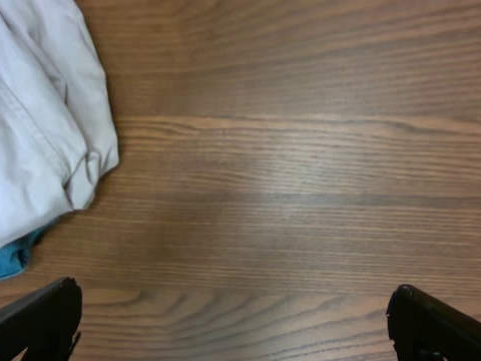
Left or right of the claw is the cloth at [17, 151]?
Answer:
Left.
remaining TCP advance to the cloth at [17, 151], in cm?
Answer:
14.2cm.
